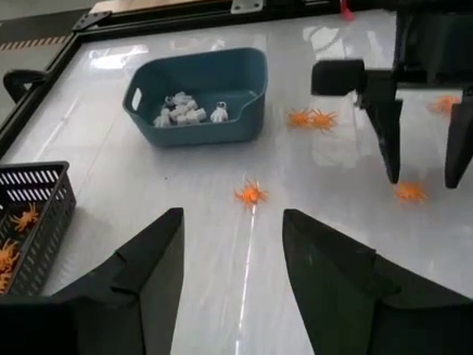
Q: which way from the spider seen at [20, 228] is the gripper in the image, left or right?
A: right
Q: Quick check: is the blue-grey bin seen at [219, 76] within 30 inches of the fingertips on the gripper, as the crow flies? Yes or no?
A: yes
